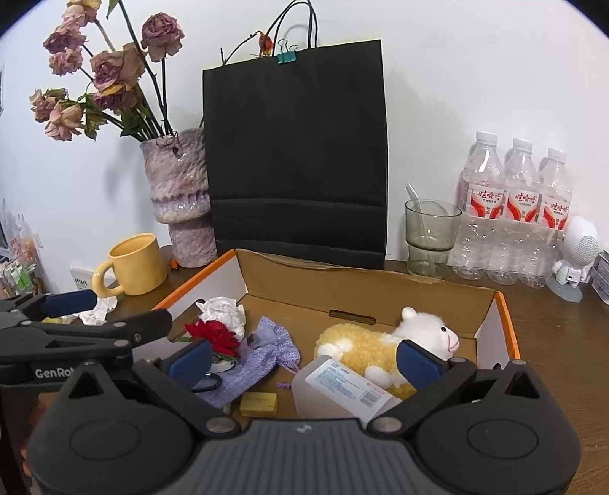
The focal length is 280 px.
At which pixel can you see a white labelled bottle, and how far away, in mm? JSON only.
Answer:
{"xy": [343, 388], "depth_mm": 178}

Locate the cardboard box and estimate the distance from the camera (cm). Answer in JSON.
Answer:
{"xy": [504, 316], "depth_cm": 21.4}

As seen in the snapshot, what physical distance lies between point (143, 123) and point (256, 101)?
0.649ft

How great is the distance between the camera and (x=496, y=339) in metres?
0.220

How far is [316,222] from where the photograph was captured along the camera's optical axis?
1.204 ft

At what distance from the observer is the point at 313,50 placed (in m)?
0.261

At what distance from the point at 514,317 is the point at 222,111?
492 mm

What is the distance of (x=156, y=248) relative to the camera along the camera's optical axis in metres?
0.432

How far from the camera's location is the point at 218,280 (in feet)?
1.129

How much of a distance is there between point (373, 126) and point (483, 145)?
0.582ft

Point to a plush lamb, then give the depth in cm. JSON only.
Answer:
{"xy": [381, 343], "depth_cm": 22.5}

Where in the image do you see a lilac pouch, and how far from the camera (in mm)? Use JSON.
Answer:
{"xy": [263, 354], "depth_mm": 254}

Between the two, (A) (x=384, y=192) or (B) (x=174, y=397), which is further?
(A) (x=384, y=192)

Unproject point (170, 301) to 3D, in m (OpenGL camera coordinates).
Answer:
(-0.144, -0.029, -0.278)

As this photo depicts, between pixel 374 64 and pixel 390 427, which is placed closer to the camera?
pixel 390 427

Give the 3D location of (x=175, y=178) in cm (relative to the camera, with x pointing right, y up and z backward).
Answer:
(-20.4, 15.1, -39.4)

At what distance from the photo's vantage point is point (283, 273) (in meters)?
0.353

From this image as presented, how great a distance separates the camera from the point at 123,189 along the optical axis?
0.605 meters

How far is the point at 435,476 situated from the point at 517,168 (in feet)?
1.414

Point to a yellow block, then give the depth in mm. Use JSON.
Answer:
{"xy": [259, 404], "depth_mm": 228}

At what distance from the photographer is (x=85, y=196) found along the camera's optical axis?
2.198 feet

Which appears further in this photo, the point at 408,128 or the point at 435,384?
the point at 408,128
